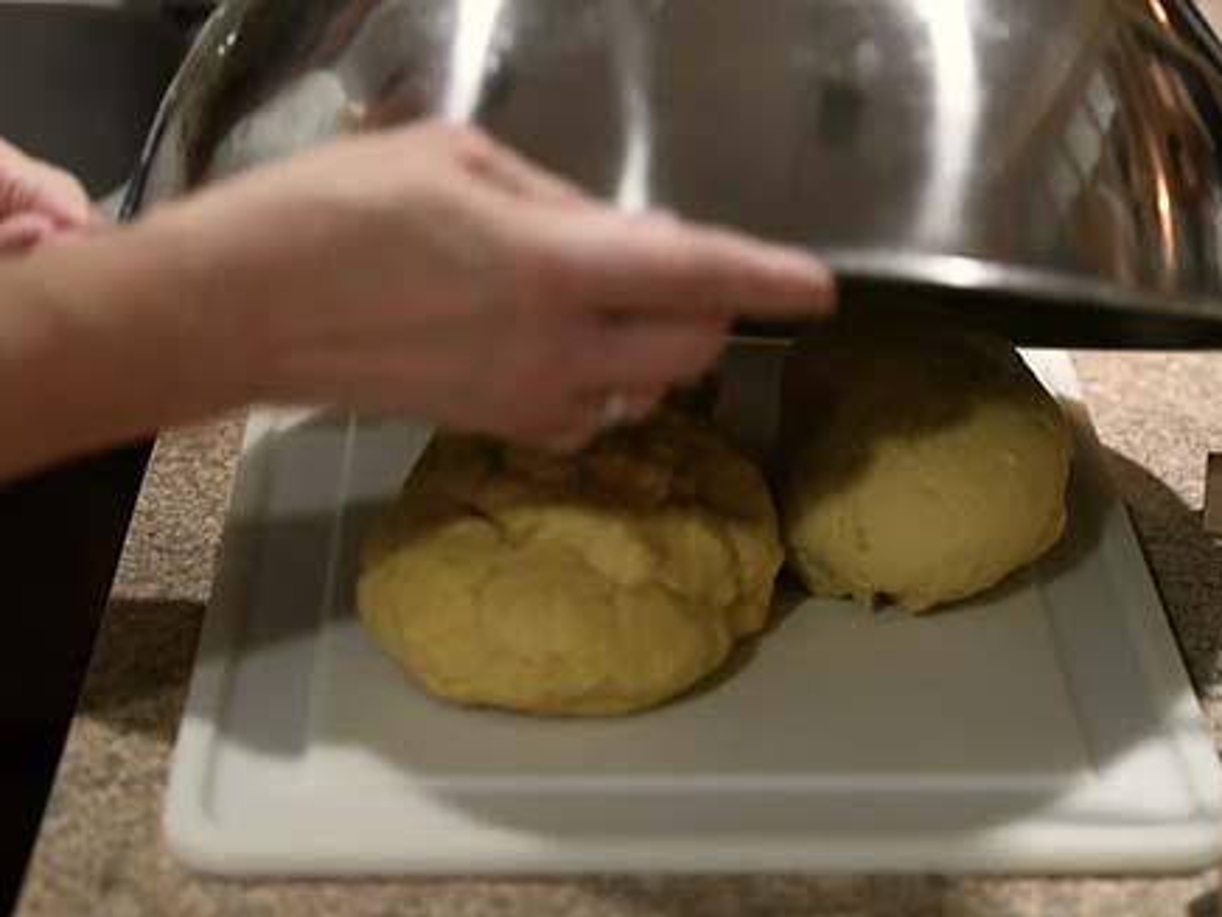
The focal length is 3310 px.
[INFO] the white cutting board distance from lens: 100 centimeters.
[INFO] nearer to lens (the point at column 822, row 567 / the point at column 1122, row 416): The point at column 822, row 567.
[INFO] the dough ball at column 570, row 570–the white cutting board at column 713, row 761 distance: 7 centimeters.
[INFO] the dough ball at column 570, row 570 depth from viewpoint: 100 centimeters.
[INFO] viewer distance to the point at column 1195, row 573: 114 centimeters.
[INFO] camera depth of the point at column 404, row 562: 101 centimeters.
[INFO] the point at column 1195, row 573 ↔ the point at column 1122, row 416 distance: 13 centimeters.
